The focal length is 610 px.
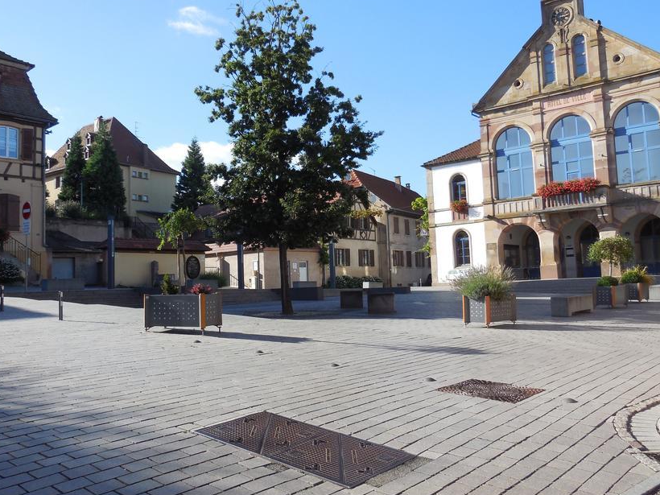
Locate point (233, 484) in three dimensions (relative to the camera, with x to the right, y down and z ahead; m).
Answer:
(-0.57, 1.41, 3.64)

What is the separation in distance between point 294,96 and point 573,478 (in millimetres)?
15618

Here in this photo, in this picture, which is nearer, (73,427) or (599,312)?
(73,427)

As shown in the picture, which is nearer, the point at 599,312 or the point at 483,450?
the point at 483,450

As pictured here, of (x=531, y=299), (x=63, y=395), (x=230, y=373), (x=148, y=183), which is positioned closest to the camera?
(x=63, y=395)

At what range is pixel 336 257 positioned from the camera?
153ft

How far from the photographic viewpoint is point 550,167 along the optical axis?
3740cm

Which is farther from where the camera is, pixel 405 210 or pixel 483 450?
pixel 405 210

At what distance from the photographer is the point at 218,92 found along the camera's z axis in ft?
61.0

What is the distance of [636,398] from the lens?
6305 millimetres

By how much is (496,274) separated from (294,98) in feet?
26.6

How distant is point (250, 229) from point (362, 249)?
32631mm

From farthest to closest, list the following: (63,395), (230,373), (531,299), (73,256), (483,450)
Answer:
1. (73,256)
2. (531,299)
3. (230,373)
4. (63,395)
5. (483,450)

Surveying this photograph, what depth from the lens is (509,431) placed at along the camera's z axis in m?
4.96

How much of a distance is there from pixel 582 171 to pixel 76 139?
3677 centimetres

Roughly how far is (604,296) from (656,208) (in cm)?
1744

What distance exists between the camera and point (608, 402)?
6.13 meters

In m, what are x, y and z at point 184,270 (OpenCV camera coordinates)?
(-8.23, 1.27, 34.21)

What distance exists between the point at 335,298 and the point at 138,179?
96.0 feet

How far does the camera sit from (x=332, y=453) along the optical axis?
425cm

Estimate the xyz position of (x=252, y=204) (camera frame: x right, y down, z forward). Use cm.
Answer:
(-228, -128, 1777)

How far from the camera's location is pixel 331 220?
17.3 metres

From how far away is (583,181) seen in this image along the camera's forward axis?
35.1 m
